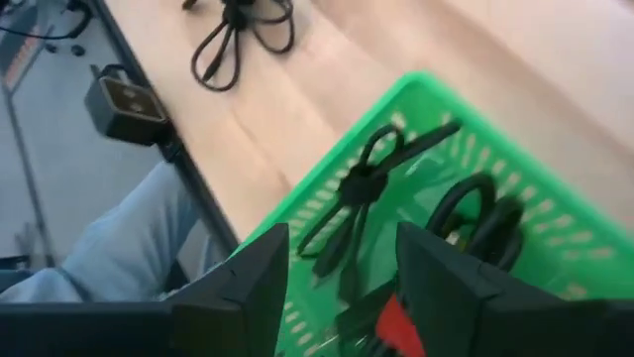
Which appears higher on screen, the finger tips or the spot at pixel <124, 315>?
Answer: the finger tips
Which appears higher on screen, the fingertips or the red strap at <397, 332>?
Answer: the fingertips
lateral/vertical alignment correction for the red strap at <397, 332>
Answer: right by 2.6cm, down by 5.5cm
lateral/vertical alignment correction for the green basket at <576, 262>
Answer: right by 9.7cm, down by 2.2cm
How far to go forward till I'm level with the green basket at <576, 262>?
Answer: 1.5cm
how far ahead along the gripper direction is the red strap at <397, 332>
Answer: 1.1cm
